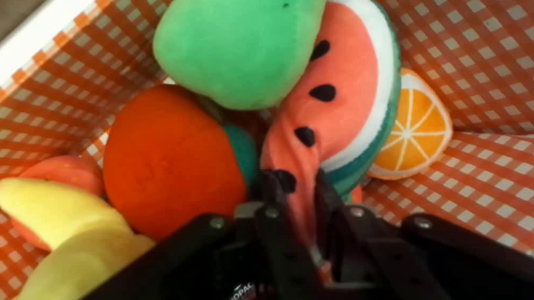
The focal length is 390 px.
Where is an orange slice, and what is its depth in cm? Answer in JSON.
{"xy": [410, 132], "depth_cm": 20.1}
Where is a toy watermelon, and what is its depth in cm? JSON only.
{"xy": [344, 98], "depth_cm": 15.6}
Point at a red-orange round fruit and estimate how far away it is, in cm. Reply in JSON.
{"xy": [170, 166], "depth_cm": 16.7}
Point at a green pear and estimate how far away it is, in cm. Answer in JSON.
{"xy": [243, 33], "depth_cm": 14.2}
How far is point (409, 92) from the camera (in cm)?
20.1
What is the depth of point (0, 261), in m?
0.195
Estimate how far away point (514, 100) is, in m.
0.179
